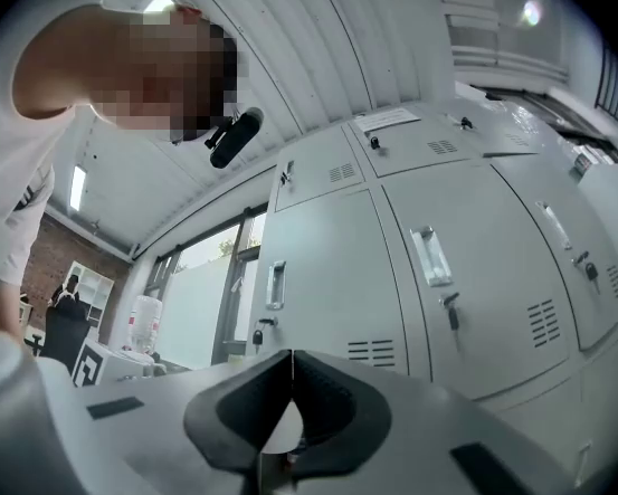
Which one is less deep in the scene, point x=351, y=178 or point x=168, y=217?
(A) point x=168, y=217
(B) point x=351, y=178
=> (B)
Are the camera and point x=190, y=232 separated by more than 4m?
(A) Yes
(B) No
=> (B)
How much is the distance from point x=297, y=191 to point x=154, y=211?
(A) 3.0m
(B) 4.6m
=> (A)
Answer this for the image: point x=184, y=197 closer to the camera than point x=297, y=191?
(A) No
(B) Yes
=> (A)
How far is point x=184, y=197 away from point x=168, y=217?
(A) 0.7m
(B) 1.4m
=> (A)
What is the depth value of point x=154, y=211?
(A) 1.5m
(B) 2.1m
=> (B)
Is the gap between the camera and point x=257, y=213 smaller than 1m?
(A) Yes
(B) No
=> (B)
